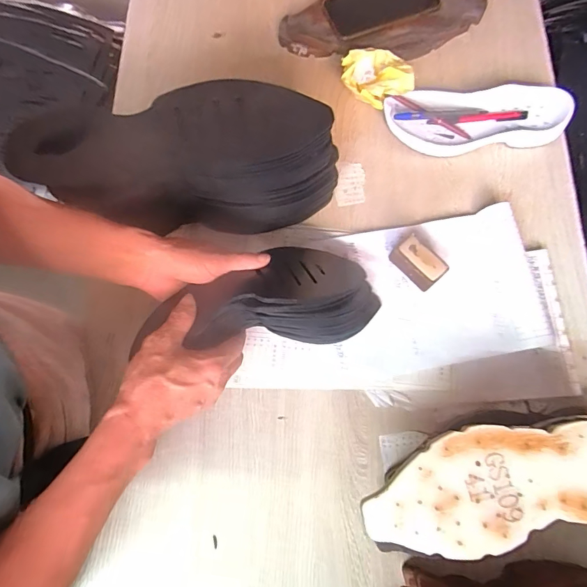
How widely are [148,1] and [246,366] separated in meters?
0.623

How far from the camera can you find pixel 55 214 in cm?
36.9

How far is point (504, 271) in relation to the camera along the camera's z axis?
0.541 meters

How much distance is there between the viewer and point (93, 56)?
1.196 metres

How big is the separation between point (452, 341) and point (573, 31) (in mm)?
687

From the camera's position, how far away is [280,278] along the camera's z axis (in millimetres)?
430

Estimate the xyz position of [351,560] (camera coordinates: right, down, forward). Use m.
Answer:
(0.066, 0.304, 0.462)

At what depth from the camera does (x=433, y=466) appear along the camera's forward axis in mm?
378

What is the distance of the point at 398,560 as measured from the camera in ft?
1.526

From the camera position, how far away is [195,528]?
1.541ft

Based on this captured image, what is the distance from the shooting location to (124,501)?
47.2 centimetres

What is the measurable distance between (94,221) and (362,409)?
0.368 metres

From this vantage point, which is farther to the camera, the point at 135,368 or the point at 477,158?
the point at 477,158

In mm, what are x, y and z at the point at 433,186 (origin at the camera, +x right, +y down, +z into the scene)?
(202, -154, 584)

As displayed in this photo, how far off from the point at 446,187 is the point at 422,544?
451 millimetres

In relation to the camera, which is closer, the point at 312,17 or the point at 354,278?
the point at 354,278

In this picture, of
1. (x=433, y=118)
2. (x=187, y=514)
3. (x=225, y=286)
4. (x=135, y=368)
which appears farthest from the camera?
(x=433, y=118)

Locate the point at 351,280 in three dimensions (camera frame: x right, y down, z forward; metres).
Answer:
(0.067, -0.015, 0.472)

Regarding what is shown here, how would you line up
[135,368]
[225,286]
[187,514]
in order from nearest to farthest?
[135,368]
[225,286]
[187,514]

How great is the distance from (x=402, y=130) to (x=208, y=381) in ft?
1.482

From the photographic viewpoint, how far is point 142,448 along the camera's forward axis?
33.6 cm

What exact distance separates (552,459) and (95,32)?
155.2cm

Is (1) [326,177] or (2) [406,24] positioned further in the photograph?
(2) [406,24]
